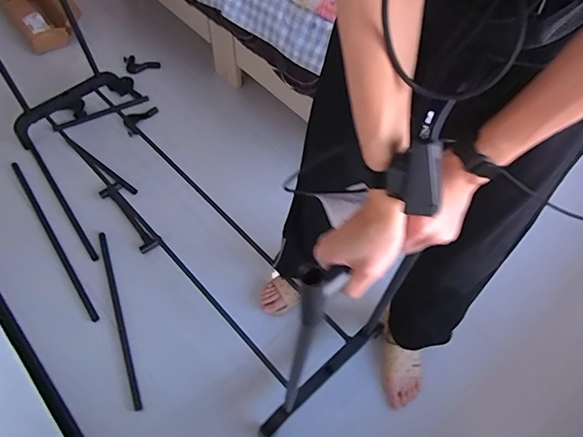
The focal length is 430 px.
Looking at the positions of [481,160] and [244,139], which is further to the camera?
[244,139]

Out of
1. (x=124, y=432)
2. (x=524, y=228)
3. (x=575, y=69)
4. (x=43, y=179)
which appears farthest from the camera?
(x=43, y=179)

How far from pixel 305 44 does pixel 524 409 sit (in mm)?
1534

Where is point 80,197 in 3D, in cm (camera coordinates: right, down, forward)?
(-72.0, -7.3, 147.6)

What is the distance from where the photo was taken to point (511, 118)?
1.375ft

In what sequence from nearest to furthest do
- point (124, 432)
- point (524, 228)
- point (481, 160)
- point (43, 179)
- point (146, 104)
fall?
point (481, 160), point (524, 228), point (124, 432), point (43, 179), point (146, 104)

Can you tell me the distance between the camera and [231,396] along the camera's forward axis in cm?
118.0

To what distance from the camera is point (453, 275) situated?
82.0cm

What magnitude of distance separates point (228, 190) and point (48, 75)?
0.99 meters

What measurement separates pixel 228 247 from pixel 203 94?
0.71 meters

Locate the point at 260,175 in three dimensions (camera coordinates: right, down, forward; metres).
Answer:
(-0.134, -0.186, 1.870)

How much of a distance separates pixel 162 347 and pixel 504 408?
1.31m

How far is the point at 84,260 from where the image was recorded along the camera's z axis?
1.36 metres

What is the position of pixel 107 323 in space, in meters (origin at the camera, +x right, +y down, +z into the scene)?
(-0.545, 0.312, 1.280)

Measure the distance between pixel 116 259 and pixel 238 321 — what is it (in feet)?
1.44

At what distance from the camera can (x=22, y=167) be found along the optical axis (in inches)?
61.22

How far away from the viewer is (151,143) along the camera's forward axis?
1.65 meters

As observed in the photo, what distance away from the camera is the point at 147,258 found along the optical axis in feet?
4.51

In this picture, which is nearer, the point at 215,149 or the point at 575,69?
the point at 575,69

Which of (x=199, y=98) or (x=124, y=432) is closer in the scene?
(x=124, y=432)

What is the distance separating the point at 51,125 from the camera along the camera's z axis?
160.2 centimetres

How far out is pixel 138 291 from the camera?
1336 millimetres

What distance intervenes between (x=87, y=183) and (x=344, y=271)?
1316mm
